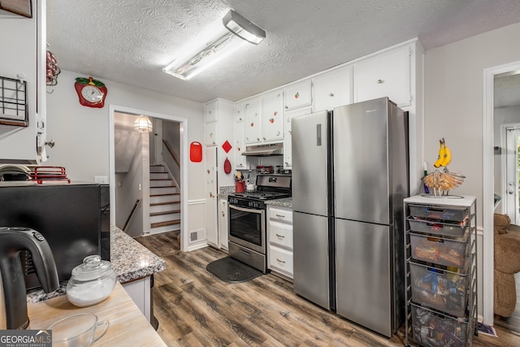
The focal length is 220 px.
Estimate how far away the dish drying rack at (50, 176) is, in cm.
131.0
